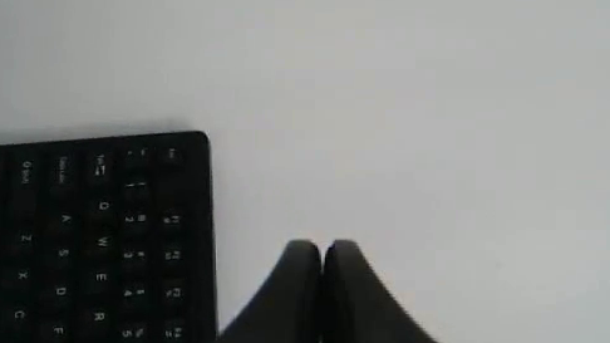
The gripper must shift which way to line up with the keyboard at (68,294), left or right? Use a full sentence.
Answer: The keyboard is positioned to the gripper's left.
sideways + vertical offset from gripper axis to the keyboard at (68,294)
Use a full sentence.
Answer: The sideways and vertical offset from the gripper's axis to the keyboard at (68,294) is 12.0cm left and 10.1cm down.
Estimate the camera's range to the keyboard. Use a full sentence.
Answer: The distance from the camera to the keyboard is 30.3cm.
